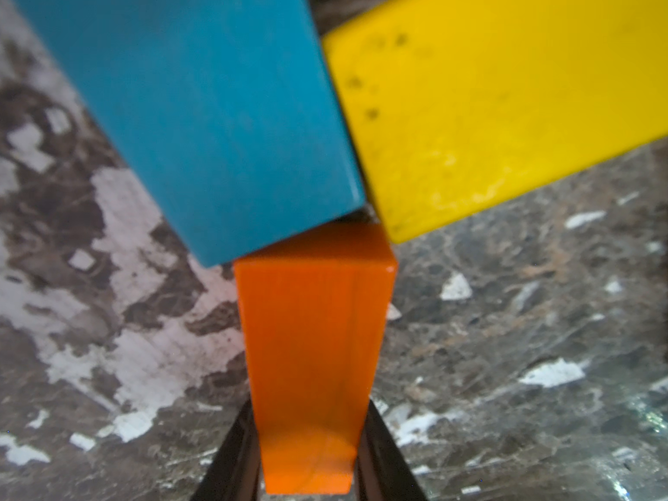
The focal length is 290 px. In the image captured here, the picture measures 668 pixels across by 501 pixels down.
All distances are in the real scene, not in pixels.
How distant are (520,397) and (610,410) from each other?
40 mm

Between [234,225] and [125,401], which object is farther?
[125,401]

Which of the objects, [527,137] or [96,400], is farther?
[96,400]

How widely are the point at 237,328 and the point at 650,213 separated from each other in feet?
0.33

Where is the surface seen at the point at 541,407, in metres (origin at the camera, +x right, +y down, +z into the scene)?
(0.074, 0.053, 0.112)

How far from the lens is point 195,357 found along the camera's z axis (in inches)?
3.10

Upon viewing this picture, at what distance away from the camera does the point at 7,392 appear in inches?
3.09

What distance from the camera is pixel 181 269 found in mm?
64

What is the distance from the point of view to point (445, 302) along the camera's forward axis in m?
0.08

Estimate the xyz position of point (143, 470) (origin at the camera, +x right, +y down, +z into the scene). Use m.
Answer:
(-0.076, 0.081, 0.108)

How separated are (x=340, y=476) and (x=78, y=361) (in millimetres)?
84

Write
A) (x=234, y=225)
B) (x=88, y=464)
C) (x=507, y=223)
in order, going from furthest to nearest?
(x=88, y=464) → (x=507, y=223) → (x=234, y=225)

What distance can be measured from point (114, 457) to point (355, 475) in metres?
0.09

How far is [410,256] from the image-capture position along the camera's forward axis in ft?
0.23

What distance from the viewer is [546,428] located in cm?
12.0

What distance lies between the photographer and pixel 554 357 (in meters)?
0.10

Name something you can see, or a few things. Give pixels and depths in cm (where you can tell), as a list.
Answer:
- yellow block [531,103]
- blue block [209,117]
- orange block [315,350]: 6.2 cm

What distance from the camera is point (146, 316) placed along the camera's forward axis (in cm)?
6.9
